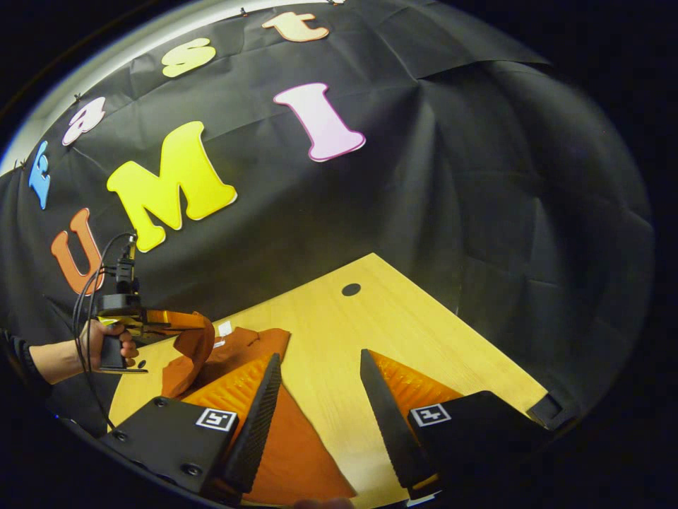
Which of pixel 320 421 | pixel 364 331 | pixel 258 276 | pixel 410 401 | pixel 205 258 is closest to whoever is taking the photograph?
pixel 410 401

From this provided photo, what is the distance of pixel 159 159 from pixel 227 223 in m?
0.31

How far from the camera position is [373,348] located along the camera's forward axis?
405 mm

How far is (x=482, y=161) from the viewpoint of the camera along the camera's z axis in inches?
20.53

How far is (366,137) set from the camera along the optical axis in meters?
0.58

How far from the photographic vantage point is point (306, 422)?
275 mm

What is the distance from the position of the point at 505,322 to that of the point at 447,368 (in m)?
0.58

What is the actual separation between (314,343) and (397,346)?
18.7cm

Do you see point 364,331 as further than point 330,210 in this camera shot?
No

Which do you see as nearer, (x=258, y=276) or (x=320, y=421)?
(x=320, y=421)

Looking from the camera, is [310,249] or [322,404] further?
[310,249]

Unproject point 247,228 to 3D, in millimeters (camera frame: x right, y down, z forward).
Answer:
(-247, -81, 575)

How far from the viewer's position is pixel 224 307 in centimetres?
65.8

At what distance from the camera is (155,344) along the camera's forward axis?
60.9 cm

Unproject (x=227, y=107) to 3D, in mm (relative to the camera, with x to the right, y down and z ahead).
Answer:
(-300, -480, 450)

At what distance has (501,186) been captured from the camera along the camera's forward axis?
50.6 cm

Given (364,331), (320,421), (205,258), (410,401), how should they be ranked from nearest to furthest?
(410,401)
(320,421)
(364,331)
(205,258)

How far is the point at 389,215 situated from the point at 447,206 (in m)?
0.23

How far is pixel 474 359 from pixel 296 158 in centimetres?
64.6

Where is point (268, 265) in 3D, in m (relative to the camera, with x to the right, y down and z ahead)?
(-0.211, 0.037, 0.649)

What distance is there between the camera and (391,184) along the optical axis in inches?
26.31

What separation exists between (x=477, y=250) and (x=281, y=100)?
846 millimetres

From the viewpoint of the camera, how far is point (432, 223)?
0.75 m
